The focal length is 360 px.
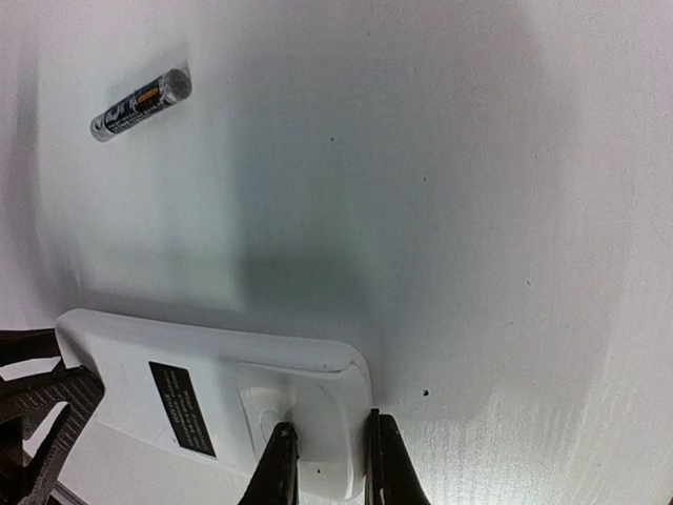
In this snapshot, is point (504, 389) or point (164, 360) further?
point (164, 360)

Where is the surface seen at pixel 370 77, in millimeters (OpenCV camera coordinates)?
(8, -33, 62)

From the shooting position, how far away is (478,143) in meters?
0.060

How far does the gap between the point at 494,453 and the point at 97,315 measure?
13.0cm

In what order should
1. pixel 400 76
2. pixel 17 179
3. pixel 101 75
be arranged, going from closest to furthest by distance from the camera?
pixel 400 76 < pixel 101 75 < pixel 17 179

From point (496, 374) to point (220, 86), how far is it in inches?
3.44

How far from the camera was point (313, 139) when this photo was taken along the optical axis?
6.9 cm

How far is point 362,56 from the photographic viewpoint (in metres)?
0.062

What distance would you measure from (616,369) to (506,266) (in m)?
0.039

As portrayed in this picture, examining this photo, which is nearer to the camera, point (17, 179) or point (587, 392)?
point (587, 392)

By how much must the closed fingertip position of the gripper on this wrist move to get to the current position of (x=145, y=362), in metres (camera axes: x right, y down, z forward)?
(-0.055, -0.019, 0.004)

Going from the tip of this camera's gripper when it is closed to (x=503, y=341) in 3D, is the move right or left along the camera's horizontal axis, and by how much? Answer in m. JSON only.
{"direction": "right", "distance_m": 0.037}

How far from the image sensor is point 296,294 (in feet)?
0.261

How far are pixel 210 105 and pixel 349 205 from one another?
1.53 inches

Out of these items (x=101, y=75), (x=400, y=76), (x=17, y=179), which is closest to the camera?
(x=400, y=76)

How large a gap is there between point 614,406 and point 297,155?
9.4cm

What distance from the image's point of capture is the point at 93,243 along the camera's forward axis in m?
0.099

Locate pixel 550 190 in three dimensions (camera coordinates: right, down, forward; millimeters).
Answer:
(41, -11, 58)

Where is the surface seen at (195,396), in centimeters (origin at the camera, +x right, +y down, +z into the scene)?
(-3.8, 4.1, 9.4)

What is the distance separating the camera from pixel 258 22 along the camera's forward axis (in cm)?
6.6

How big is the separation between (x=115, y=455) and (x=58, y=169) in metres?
0.137

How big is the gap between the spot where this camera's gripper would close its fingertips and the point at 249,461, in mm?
25

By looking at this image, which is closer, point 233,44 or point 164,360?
point 233,44

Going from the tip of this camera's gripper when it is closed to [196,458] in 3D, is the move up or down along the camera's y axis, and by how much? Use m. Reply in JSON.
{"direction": "down", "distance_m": 0.018}

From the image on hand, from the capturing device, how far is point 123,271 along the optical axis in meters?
0.097

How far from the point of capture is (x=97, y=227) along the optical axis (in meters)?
0.096

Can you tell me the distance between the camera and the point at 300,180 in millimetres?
72
